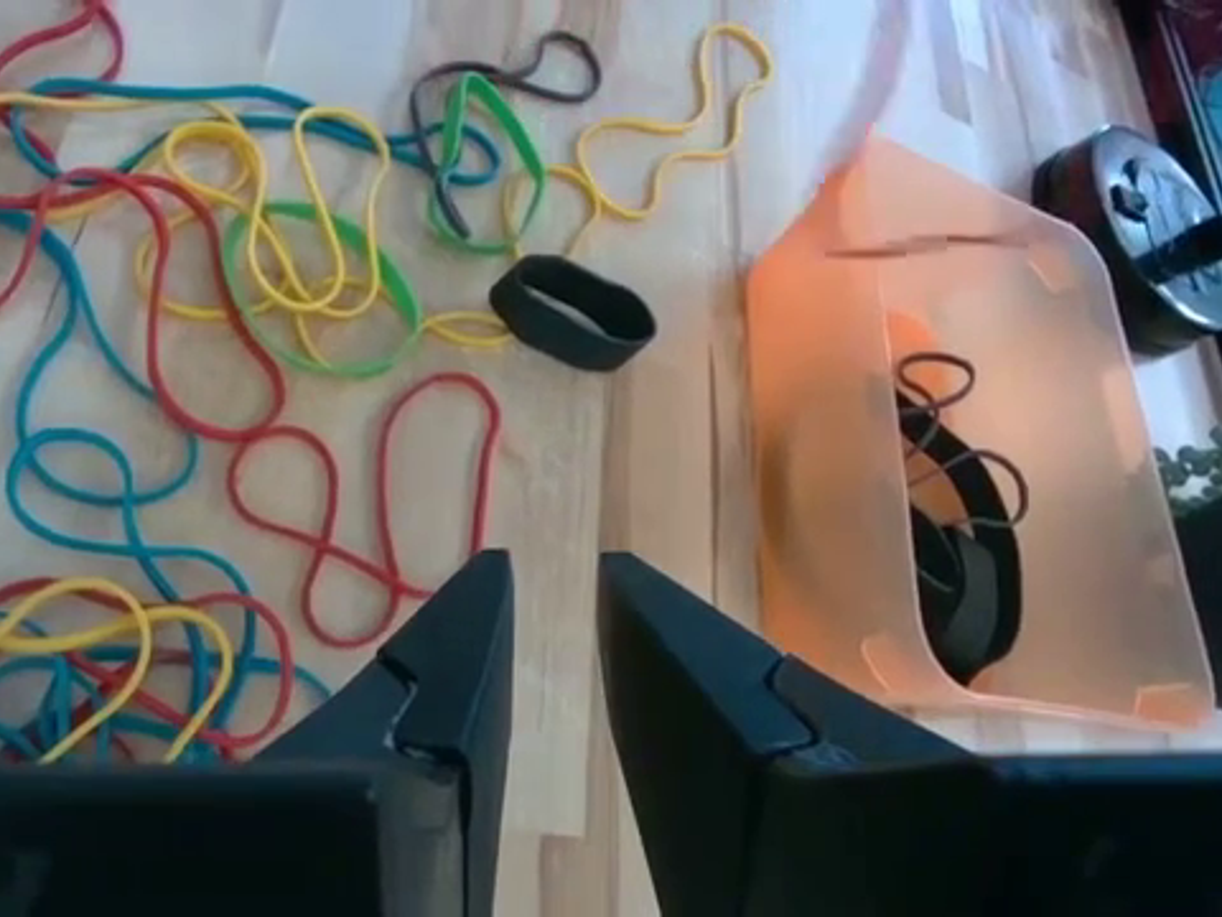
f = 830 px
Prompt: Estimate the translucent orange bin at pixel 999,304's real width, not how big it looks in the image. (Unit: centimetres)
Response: 13.7 centimetres

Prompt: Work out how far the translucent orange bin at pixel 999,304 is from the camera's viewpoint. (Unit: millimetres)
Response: 339 millimetres

